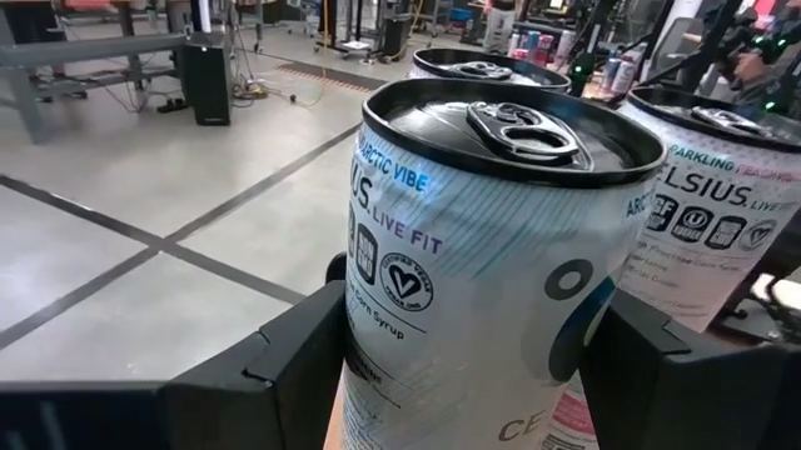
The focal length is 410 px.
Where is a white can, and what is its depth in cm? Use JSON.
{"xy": [487, 275], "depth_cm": 6.7}
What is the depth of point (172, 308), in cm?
148.9
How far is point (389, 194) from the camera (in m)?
0.068
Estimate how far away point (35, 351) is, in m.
1.271
